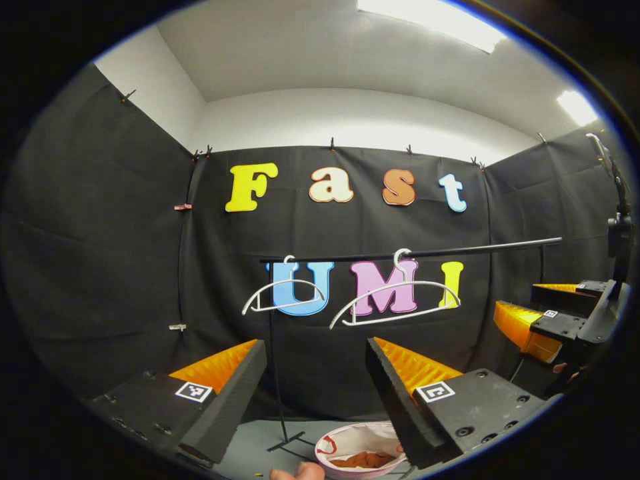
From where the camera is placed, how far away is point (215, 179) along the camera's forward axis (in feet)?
3.62

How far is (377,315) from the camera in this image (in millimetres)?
978

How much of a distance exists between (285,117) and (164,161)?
1.38 m

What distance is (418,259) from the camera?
3.382 ft

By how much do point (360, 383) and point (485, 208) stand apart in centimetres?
142.3

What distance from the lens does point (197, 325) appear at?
92.1 centimetres

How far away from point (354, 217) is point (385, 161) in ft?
1.57

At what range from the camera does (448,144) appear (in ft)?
5.23

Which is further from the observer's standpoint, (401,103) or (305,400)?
(401,103)

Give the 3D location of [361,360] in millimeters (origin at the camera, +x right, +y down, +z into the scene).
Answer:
(215, 701, 921)

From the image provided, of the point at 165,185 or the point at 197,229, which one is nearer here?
the point at 165,185

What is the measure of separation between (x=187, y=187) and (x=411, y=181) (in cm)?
134.2

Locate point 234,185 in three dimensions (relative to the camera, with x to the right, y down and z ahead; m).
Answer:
(-0.483, -0.356, 1.102)

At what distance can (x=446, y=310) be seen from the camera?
97.2 centimetres

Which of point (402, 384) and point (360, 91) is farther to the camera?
point (360, 91)

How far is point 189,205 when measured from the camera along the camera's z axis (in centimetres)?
103.2

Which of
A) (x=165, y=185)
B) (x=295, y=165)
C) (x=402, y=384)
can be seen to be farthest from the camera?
(x=295, y=165)

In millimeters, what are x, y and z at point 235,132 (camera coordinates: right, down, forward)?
(-821, -1207, 1729)

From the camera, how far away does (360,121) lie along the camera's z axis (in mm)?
1700

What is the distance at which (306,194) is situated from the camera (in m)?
1.12

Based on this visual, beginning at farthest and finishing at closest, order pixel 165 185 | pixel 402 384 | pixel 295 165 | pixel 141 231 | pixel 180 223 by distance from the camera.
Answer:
1. pixel 295 165
2. pixel 180 223
3. pixel 165 185
4. pixel 141 231
5. pixel 402 384

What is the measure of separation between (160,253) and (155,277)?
0.14 metres

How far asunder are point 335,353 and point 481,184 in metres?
1.52
